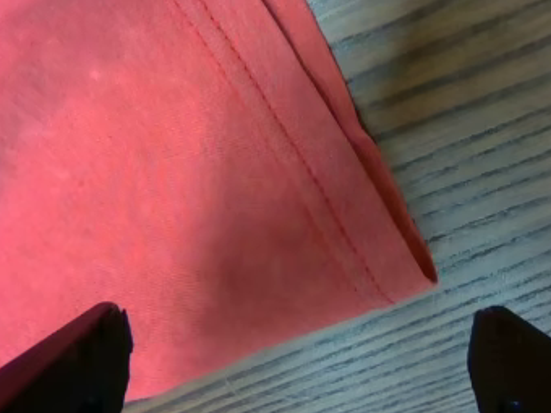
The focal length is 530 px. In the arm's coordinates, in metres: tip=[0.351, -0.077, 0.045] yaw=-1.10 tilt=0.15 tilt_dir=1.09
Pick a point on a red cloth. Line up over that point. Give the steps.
Red cloth: pixel (78, 141)
Going straight down, the gripper lands at: (316, 210)
Error right in the image ≈ -0.067 m
Error up in the image ≈ 0.017 m
Image right, in the arm's axes = (cos(yaw), sin(yaw)) = (cos(-1.10), sin(-1.10)) = (0.454, -0.891)
Image up, in the arm's axes = (-sin(yaw), cos(yaw)) = (0.891, 0.454)
Move = error right × image right + error up × image up = -0.067 × (0.454, -0.891) + 0.017 × (0.891, 0.454) = (-0.015, 0.067) m
New position = tip + move = (0.351, -0.077) + (-0.015, 0.067) = (0.336, -0.010) m
Distance to move = √((-0.015)² + 0.067²) = 0.069 m
Lined up to begin with (within 0.02 m)? 0.069 ≥ 0.02, so no
